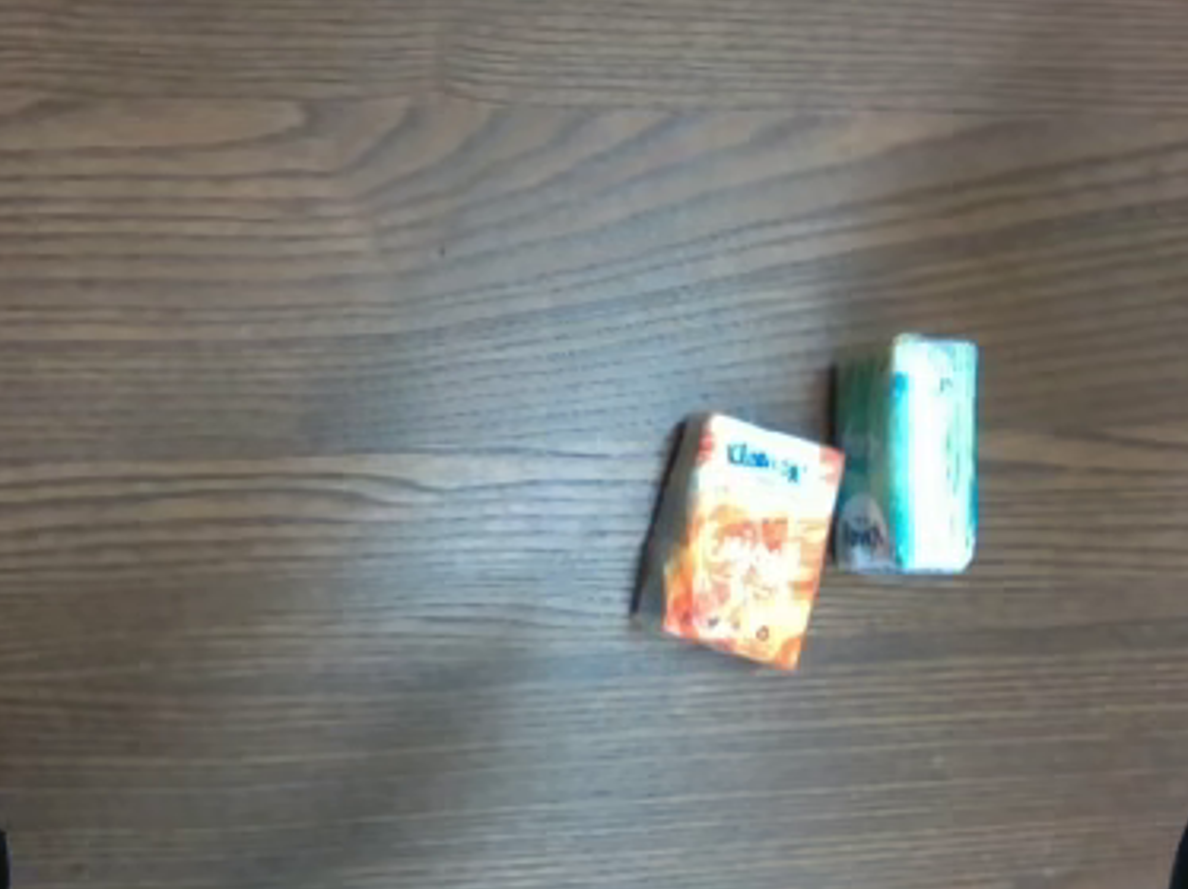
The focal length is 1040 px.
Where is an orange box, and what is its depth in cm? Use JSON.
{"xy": [748, 506], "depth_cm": 33.6}
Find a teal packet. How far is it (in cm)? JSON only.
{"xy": [910, 388], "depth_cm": 32.4}
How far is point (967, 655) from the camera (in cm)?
37.3
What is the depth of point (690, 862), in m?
0.35
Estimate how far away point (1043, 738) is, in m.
0.38
